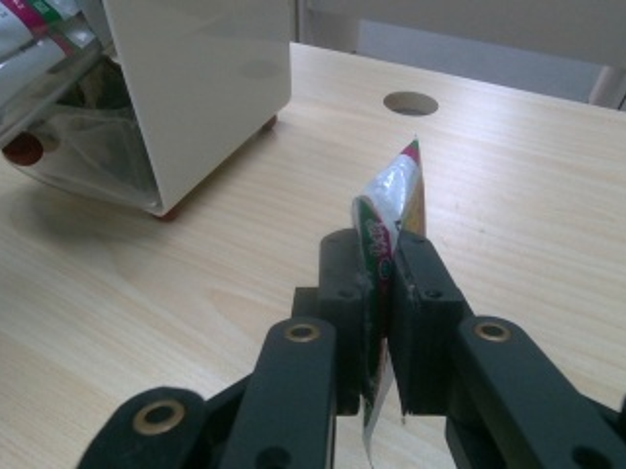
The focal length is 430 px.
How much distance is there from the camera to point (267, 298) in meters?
0.220

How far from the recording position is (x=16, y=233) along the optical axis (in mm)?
255

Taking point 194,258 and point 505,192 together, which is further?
point 505,192

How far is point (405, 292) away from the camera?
0.080 metres

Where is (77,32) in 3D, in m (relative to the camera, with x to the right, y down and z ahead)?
(-0.091, -0.079, 0.168)

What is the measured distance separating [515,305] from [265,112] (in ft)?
0.683

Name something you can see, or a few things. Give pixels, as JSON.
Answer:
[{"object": "small sachet", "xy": [384, 219]}]

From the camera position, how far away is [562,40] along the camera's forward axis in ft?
4.241

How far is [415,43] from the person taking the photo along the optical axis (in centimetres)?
213.8

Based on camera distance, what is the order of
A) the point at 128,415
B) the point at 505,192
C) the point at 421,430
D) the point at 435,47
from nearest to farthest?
the point at 128,415, the point at 421,430, the point at 505,192, the point at 435,47

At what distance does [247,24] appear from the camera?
0.253 m

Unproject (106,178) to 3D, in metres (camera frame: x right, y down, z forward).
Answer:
(-0.109, -0.029, 0.229)

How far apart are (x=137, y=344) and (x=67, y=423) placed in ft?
0.132

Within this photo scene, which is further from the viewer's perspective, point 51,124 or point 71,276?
point 71,276

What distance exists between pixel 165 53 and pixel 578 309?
242mm

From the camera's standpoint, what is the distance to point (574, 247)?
0.810 feet

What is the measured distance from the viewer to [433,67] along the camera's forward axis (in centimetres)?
195.2

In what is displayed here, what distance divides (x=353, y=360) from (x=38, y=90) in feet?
0.519
